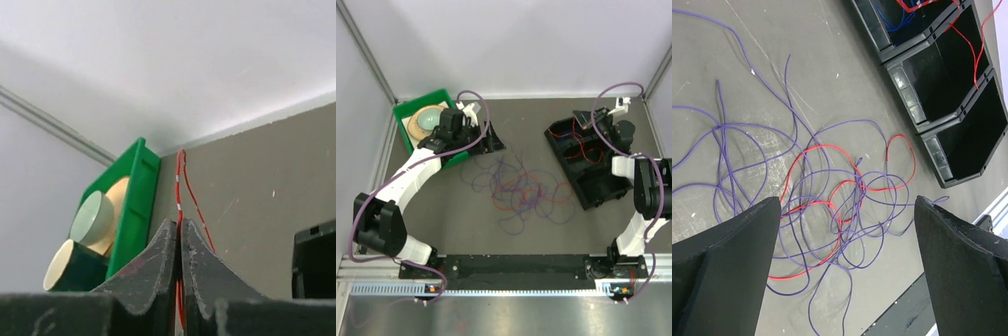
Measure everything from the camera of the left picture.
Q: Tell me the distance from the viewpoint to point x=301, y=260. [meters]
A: That's 0.264 meters.
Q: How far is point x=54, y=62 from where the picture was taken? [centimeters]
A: Its depth is about 67.7 centimeters.
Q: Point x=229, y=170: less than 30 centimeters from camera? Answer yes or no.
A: No.
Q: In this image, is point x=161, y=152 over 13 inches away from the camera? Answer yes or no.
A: Yes.
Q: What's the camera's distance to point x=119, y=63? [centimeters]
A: 59.5 centimeters from the camera.
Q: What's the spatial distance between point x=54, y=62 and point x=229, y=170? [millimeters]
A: Just about 390 millimeters.
